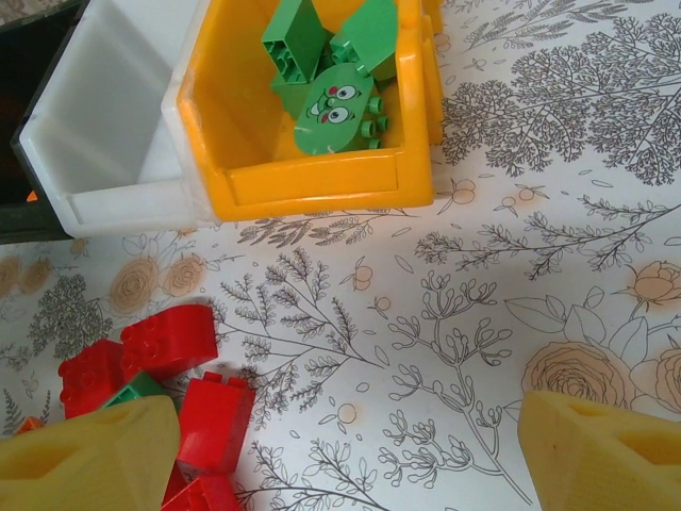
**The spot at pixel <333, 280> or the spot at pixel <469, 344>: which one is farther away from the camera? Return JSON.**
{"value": "spot at pixel <333, 280>"}

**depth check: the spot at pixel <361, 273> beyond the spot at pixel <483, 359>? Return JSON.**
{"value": true}

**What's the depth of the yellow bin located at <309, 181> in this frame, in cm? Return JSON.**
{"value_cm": 20.5}

